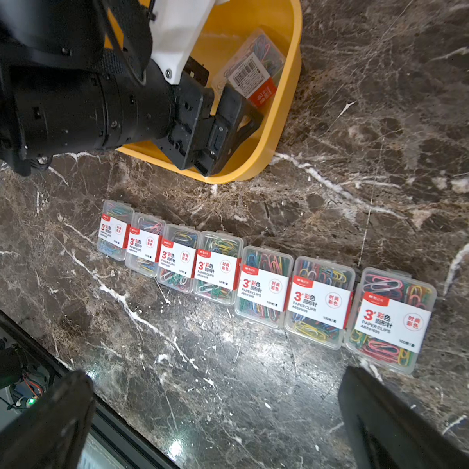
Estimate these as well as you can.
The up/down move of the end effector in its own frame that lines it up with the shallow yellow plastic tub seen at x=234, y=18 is 152 mm up.
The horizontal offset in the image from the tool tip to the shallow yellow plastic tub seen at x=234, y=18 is 16 mm right.
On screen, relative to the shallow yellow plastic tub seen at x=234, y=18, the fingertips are lower.
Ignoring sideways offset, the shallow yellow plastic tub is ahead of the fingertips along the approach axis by 272 mm.
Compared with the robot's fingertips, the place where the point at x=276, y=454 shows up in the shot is lower.
